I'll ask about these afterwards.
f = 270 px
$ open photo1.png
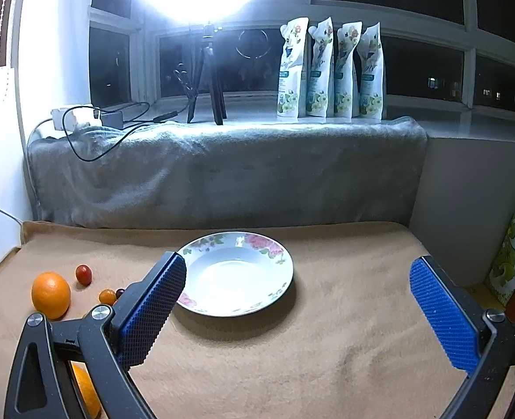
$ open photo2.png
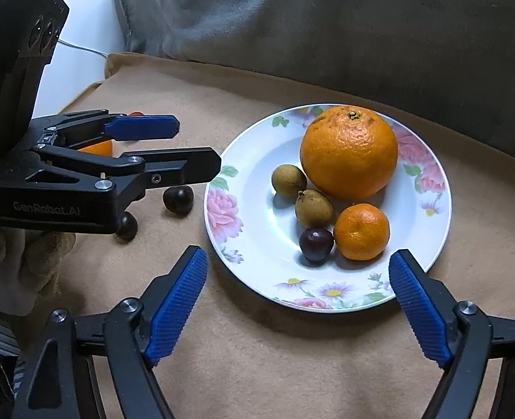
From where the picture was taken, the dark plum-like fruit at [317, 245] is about 17 cm away.
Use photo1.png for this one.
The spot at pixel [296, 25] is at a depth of 47 cm.
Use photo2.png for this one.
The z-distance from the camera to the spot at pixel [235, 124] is 28 cm.
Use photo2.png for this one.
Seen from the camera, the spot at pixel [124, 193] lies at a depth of 10 cm.
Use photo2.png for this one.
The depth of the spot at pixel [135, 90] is 38 cm.
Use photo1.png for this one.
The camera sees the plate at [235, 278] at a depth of 39 cm.
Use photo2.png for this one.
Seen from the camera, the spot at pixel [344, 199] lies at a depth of 18 cm.
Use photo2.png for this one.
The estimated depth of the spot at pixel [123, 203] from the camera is 10 cm.
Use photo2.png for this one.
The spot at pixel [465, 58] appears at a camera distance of 14 cm.
